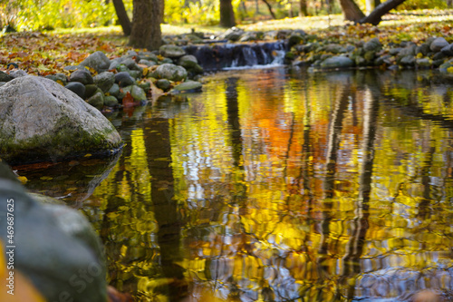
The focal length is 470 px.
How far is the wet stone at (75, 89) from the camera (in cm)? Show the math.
Edges: (65, 85), (84, 98)
Actual size ≈ 36.7 cm
Apparent size = √((84 − 65)² + (98 − 85)²) = 23 px
Depth = focal length × actual size / apparent size = 470 × 36.7 / 23 = 750.0 cm
